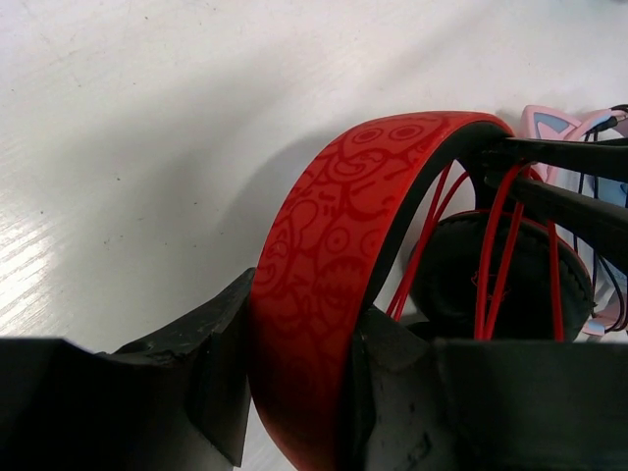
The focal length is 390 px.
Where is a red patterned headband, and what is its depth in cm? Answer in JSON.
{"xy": [324, 254], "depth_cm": 9.9}
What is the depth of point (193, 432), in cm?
6.8
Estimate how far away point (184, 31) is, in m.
0.164
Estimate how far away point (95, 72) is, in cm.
14.8
